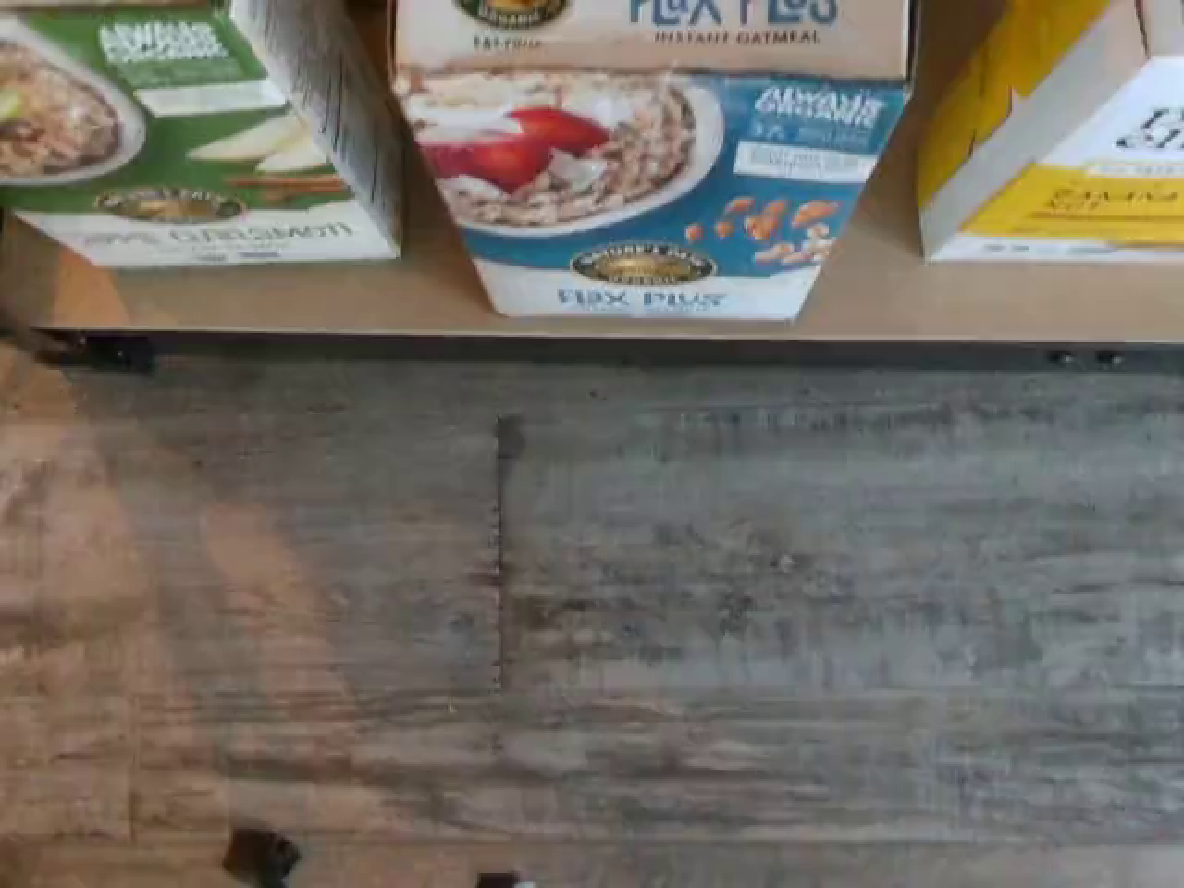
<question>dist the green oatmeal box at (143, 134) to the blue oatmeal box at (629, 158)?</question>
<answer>~143 millimeters</answer>
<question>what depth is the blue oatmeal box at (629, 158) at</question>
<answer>~310 millimeters</answer>
